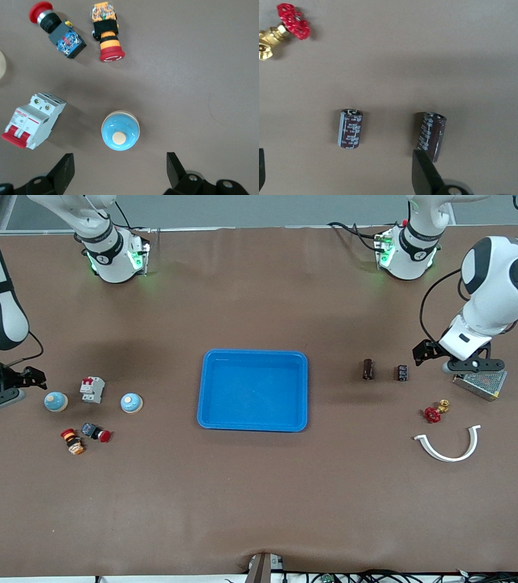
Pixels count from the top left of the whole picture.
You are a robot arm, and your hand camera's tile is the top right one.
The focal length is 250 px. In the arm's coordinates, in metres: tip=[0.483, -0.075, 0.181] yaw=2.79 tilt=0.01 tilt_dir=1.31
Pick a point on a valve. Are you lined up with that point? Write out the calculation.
Valve: pixel (278, 36)
Where the gripper would land: (346, 99)
Gap right in the image: about -0.082 m
Gap up in the image: about 0.087 m
Image right, in the arm's axes = (cos(yaw), sin(yaw)) = (cos(2.79), sin(2.79)) = (-0.939, 0.344)
Image up, in the arm's axes = (-sin(yaw), cos(yaw)) = (-0.344, -0.939)
Move = gap right * image right + gap up * image up = -0.082 * (-0.939, 0.344) + 0.087 * (-0.344, -0.939) = (0.047, -0.110) m
Target = tip + move = (0.483, -0.075) + (0.047, -0.110) = (0.530, -0.185) m
Distance to move = sqrt(0.047^2 + (-0.110)^2) = 0.120 m
Lined up (within 0.02 m)? 0.120 >= 0.02, so no
